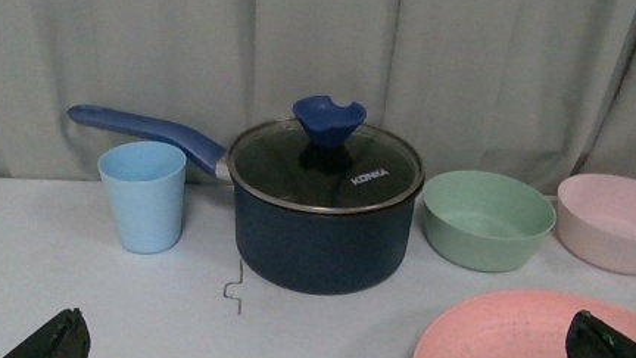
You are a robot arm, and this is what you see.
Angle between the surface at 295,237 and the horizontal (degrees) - 83 deg
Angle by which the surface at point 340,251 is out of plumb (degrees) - 6 deg
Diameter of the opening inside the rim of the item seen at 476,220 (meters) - 0.11 meters
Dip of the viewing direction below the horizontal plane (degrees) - 28 deg
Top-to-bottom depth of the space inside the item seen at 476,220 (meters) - 0.04 meters
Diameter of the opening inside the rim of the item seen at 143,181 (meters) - 0.07 meters
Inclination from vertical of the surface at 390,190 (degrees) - 75 deg
